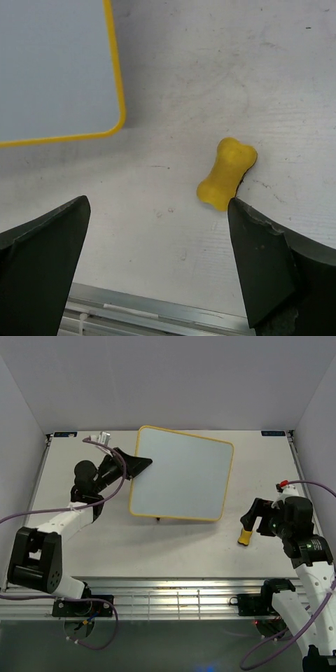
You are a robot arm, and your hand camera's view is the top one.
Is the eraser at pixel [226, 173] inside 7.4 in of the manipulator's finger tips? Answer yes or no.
Yes.

